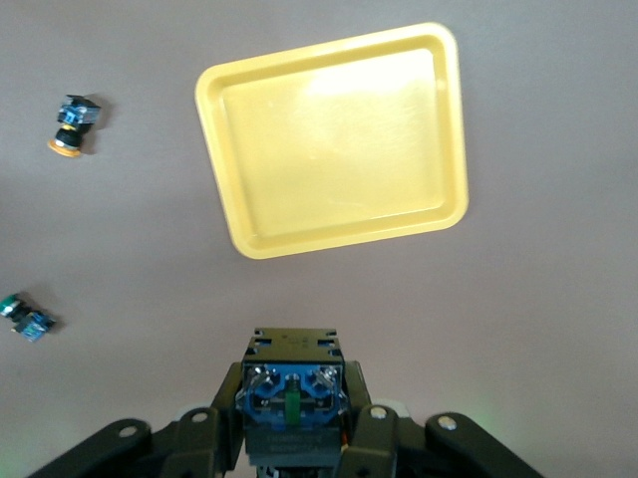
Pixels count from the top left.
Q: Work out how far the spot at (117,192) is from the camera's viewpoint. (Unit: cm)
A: 56.1 centimetres
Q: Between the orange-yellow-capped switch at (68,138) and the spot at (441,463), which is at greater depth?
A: the orange-yellow-capped switch at (68,138)
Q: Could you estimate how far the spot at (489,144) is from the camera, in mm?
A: 526 millimetres
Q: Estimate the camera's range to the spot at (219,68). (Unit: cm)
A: 48.1 centimetres
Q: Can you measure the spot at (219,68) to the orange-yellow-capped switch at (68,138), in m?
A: 0.226 metres
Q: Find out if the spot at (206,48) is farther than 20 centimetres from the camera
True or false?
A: true
